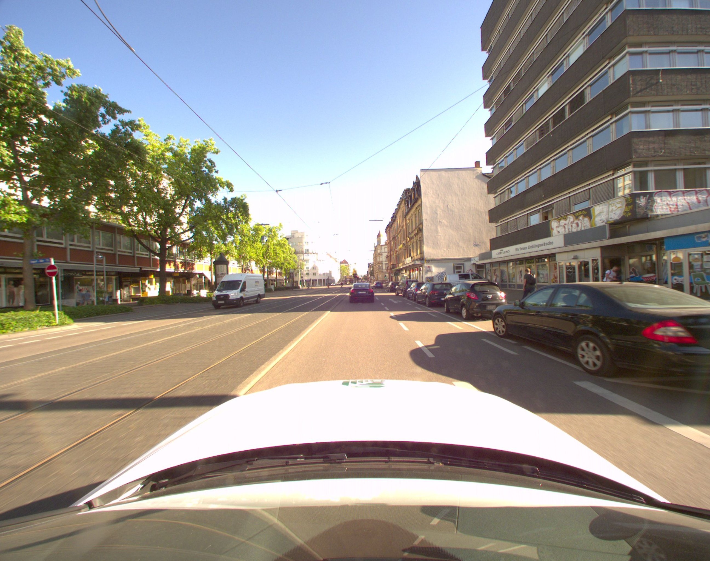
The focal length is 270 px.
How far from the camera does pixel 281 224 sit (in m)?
57.4

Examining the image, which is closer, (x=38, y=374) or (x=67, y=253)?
(x=38, y=374)

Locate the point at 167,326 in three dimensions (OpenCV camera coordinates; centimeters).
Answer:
(-813, 198, 1124)

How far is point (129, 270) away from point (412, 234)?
36.3 metres

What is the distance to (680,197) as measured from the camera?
13031 millimetres

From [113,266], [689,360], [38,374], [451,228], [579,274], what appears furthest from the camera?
[451,228]

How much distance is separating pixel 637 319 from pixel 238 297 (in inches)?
823

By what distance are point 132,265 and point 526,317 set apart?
36.1 m

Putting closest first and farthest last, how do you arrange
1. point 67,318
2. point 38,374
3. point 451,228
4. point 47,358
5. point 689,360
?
point 689,360, point 38,374, point 47,358, point 67,318, point 451,228

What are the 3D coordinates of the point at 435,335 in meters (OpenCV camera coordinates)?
(2.23, 1.65, 7.89)

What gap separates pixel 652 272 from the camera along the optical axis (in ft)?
46.3

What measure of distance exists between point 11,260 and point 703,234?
3808 cm

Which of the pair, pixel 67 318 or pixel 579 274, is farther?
pixel 579 274

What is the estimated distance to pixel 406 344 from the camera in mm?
6834

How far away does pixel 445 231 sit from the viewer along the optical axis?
34588 mm

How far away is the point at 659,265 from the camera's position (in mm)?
12757

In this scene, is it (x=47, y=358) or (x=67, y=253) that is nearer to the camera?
(x=47, y=358)

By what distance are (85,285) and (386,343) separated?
34.0 metres

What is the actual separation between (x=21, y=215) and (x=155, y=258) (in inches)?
728

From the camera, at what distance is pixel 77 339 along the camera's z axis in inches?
383

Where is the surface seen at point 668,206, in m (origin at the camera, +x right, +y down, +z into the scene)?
(15.21, -3.53, 13.10)

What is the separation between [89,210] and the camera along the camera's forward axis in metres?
17.9

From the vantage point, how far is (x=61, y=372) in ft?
17.6
